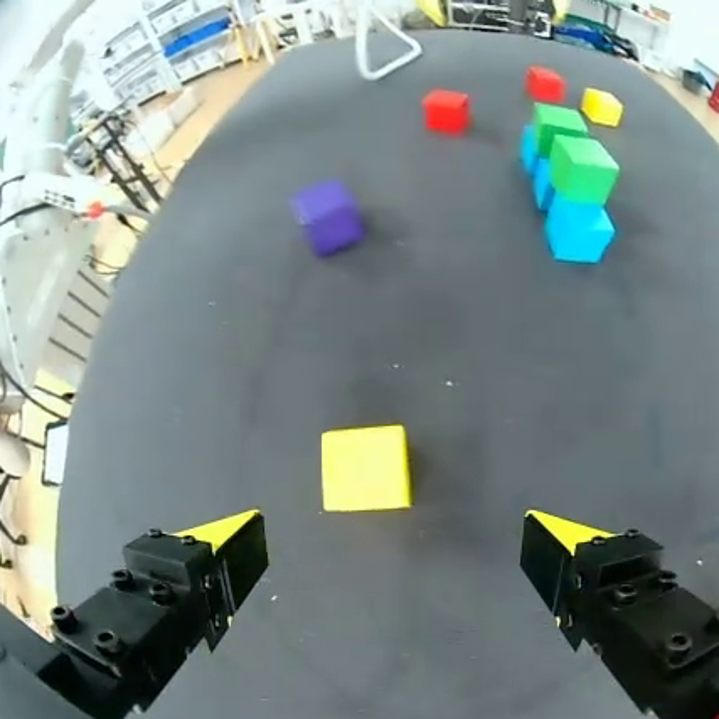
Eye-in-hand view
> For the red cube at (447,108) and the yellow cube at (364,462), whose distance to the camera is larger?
That would be the red cube.
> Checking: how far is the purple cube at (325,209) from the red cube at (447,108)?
15.6 cm or so.
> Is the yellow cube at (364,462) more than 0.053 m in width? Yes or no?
No
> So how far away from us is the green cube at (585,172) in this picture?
14.5 cm, roughly.
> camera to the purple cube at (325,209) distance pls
I'd say 17.4 cm.
